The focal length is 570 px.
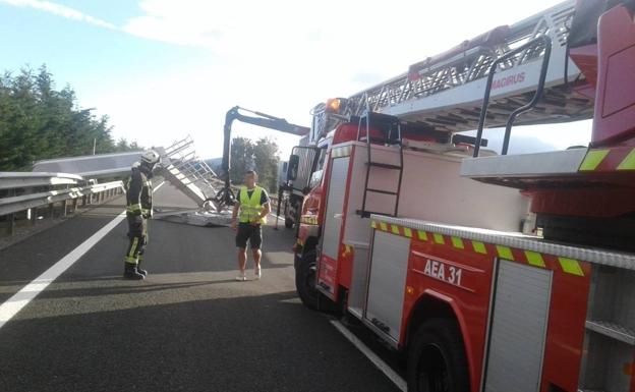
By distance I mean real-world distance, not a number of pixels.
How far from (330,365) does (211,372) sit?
3.80 ft

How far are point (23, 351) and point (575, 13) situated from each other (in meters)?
5.02

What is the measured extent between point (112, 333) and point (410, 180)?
363 cm

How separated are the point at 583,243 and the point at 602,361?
3.27ft

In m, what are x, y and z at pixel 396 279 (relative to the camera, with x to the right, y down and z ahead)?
(0.68, 0.72, 4.86)

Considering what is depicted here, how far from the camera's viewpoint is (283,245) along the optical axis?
14.3 metres

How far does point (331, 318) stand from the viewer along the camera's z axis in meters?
7.25

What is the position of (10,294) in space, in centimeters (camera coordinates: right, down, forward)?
(-363, 117, 668)

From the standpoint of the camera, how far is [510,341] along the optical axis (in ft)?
10.6

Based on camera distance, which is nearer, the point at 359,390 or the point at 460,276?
the point at 460,276

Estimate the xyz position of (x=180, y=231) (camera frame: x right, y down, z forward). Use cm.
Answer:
(-364, 95, 1505)

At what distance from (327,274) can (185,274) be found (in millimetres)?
3324

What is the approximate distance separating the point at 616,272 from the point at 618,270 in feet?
0.06

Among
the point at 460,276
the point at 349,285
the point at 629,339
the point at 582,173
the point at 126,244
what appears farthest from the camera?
the point at 126,244

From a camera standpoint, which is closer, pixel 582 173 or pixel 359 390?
pixel 582 173

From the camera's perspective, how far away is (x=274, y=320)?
6.78 meters

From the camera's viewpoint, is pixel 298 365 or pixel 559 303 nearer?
pixel 559 303

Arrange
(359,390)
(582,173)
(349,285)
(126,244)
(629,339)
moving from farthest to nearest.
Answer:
(126,244) > (349,285) > (359,390) > (582,173) > (629,339)

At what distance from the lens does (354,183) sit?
6.38 meters

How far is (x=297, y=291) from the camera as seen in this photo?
800cm

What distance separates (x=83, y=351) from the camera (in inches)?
198

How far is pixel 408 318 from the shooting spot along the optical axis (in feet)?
14.8

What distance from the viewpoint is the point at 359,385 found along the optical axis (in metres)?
4.89
